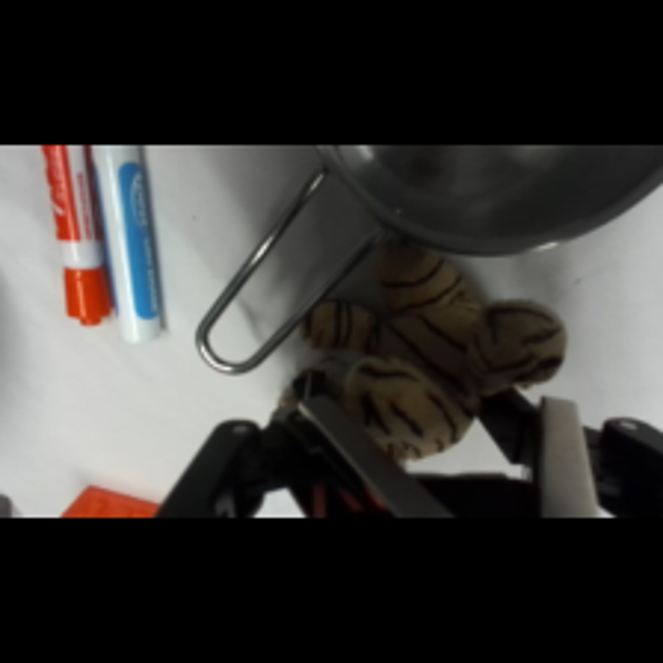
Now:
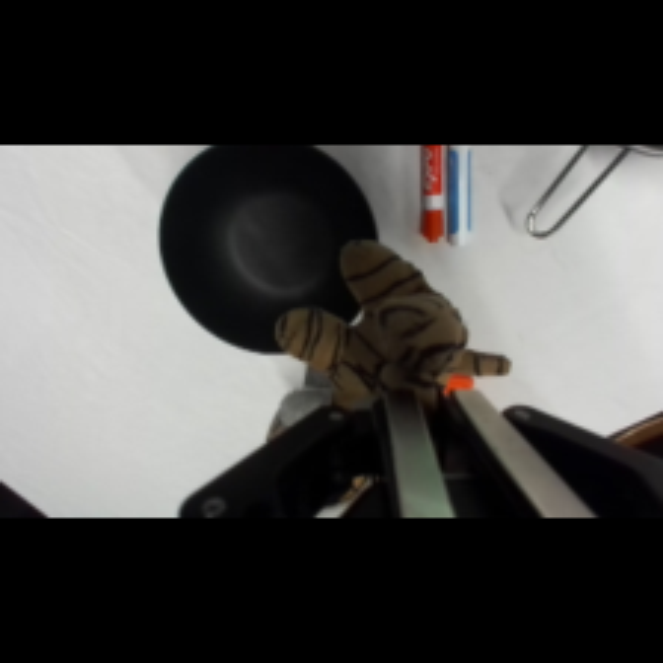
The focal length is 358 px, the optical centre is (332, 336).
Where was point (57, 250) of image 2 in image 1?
out of view
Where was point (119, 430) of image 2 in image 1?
out of view
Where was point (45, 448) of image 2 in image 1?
out of view
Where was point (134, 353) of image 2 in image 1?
out of view
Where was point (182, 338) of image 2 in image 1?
out of view
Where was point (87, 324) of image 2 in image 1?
out of view
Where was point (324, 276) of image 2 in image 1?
out of view
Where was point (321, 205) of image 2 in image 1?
out of view
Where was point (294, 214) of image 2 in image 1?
out of view
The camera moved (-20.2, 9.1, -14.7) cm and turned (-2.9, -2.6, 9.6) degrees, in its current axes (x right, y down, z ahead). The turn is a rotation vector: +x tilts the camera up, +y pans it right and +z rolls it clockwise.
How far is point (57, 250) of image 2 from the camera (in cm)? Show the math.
Same point in image 1: out of view, so can't triangulate
Depth: about 35.0 cm
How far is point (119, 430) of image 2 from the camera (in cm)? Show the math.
Same point in image 1: out of view, so can't triangulate
Depth: about 43.0 cm
